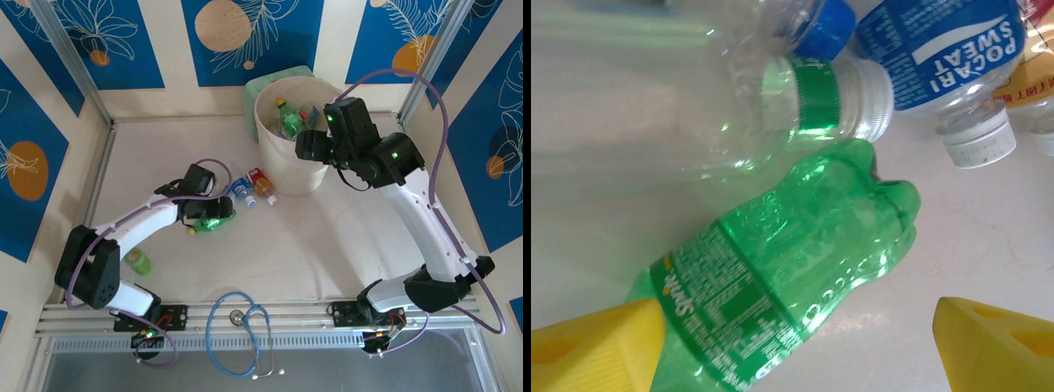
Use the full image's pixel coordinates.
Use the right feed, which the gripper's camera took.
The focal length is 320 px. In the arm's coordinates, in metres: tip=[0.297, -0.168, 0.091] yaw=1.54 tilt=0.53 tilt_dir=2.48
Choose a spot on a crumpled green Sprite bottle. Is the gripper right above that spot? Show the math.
Crumpled green Sprite bottle: pixel (776, 286)
Where the gripper would land: (783, 297)
Error right in the image ~ -0.001 m
Error up in the image ~ 0.004 m
Image right, in the arm's axes = (cos(yaw), sin(yaw)) = (cos(1.54), sin(1.54)) = (0.031, 1.000)
Image up, in the arm's axes = (-sin(yaw), cos(yaw)) = (-1.000, 0.031)
Move = error right * image right + error up * image up = -0.001 * (0.031, 1.000) + 0.004 * (-1.000, 0.031) = (-0.004, -0.001) m
Goal = tip + move = (0.297, -0.168) + (-0.004, -0.001) = (0.293, -0.169) m
Distance to move = sqrt((-0.004)**2 + (-0.001)**2) = 0.004 m
Lined up (within 0.02 m)? 0.004 < 0.02, so yes
